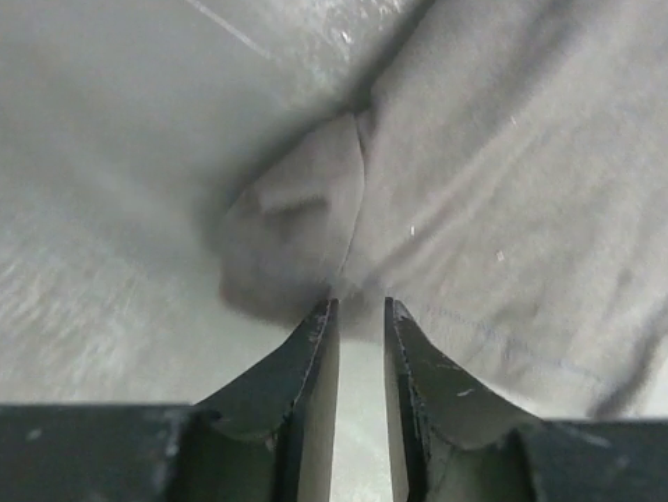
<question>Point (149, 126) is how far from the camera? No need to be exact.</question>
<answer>approximately 14 cm</answer>
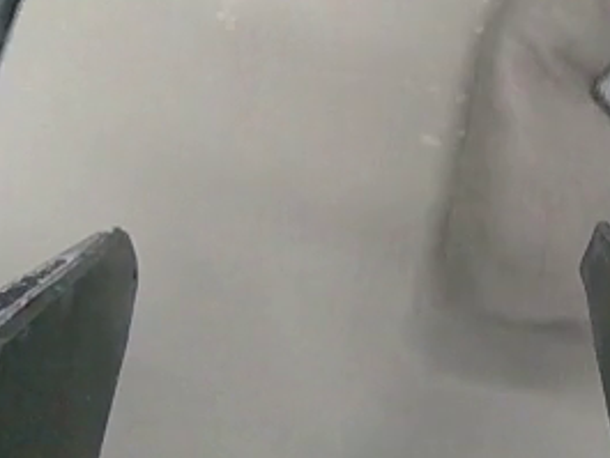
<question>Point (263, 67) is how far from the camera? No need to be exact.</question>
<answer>approximately 21 cm</answer>
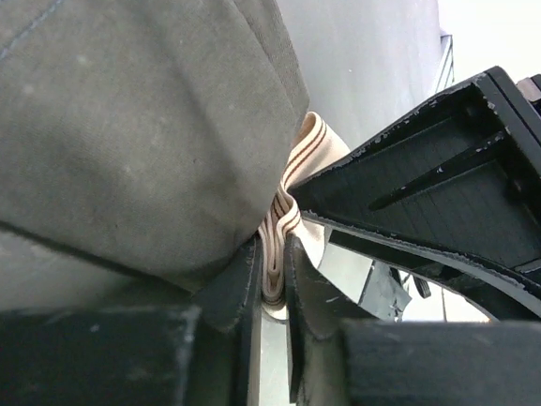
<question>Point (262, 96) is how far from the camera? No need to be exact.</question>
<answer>approximately 13 cm</answer>
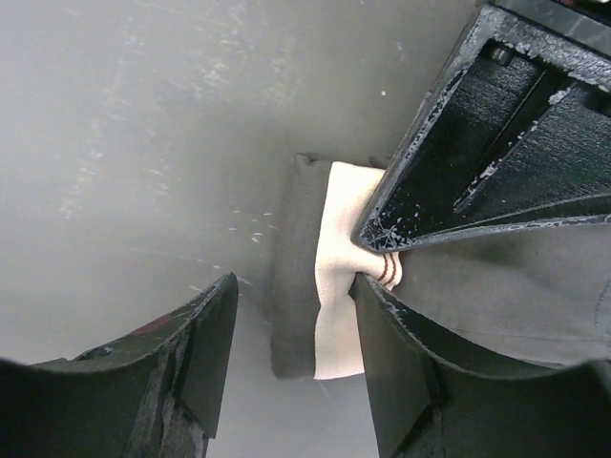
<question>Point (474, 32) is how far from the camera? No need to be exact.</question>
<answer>approximately 8 cm</answer>
